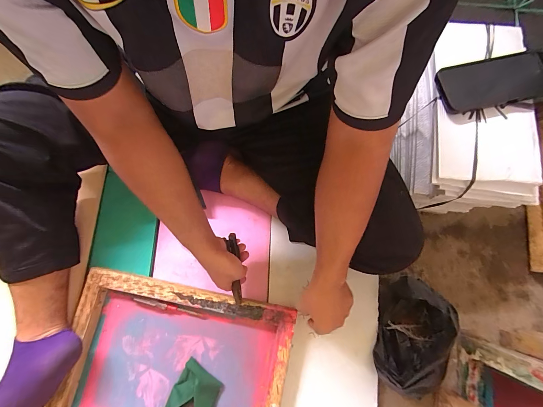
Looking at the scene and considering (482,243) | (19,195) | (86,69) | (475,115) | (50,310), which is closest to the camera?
(86,69)

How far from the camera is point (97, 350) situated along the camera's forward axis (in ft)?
1.915

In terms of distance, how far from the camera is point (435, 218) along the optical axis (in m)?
0.618

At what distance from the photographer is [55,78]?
29.0 centimetres

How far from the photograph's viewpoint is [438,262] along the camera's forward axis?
60.4 centimetres

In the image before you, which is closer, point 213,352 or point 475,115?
point 475,115

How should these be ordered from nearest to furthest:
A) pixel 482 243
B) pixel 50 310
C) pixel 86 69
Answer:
pixel 86 69, pixel 50 310, pixel 482 243

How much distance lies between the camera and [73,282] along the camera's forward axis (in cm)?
57.9

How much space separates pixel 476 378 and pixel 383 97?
22.37 inches

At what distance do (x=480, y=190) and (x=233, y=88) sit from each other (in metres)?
0.409

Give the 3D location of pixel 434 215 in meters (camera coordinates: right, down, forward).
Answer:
(0.380, 0.027, 0.621)

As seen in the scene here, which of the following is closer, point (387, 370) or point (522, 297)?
point (387, 370)

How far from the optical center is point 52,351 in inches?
20.34

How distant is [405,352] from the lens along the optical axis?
53.4 cm

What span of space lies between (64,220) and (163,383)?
1.325ft

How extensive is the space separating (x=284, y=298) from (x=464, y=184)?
1.322 ft

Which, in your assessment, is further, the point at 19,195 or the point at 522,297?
the point at 522,297

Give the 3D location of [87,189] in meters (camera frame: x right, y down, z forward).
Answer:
(-0.424, -0.031, 0.614)

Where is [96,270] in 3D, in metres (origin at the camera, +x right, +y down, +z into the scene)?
(-0.382, 0.145, 0.581)

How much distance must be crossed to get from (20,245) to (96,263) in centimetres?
14.8

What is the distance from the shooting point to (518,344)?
51.8 centimetres

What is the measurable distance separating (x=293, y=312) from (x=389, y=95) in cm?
44.4

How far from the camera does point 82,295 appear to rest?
1.887 feet
